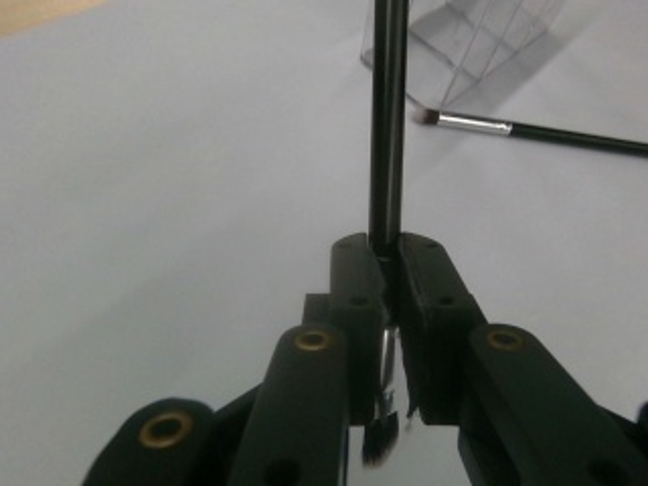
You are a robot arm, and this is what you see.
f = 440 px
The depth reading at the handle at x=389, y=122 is 80 mm.
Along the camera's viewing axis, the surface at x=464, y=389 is 74 mm out.
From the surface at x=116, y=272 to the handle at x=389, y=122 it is 143 mm.
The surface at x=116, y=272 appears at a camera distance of 180 mm.
